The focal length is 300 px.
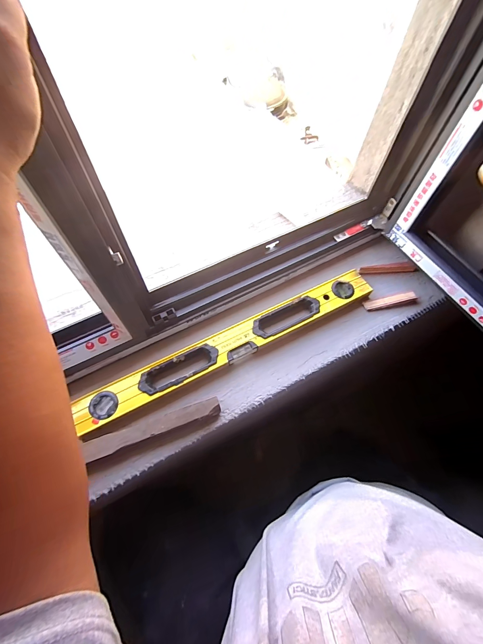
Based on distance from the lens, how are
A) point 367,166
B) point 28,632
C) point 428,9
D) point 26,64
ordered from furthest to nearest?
point 367,166
point 428,9
point 26,64
point 28,632

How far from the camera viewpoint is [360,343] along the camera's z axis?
0.57m

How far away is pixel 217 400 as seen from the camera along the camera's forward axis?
49.7cm

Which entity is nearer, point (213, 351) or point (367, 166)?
point (213, 351)

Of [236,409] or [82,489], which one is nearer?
[82,489]

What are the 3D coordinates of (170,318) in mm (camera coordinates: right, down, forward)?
(-125, -6, 533)

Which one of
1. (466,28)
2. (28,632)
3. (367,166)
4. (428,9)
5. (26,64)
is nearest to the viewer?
(28,632)

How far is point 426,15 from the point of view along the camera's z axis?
0.48m

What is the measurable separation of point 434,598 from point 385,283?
19.79 inches

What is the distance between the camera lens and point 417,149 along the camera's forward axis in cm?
54.4

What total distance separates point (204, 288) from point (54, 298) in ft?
1.02

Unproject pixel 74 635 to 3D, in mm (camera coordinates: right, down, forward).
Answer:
(-86, 162, 157)

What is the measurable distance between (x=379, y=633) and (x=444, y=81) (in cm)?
68.5

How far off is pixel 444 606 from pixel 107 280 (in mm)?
448

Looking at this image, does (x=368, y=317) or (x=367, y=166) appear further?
(x=367, y=166)

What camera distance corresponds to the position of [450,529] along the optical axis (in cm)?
36.2

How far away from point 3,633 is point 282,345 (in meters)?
0.46

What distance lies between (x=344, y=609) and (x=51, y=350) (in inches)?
13.42

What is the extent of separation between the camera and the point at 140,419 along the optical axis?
488 millimetres

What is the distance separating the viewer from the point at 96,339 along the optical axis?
494 mm

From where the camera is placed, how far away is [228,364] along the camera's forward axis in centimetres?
53.7

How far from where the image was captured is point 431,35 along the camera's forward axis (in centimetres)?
49.2

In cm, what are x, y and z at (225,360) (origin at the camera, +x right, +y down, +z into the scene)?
(-2.7, 6.7, 52.4)
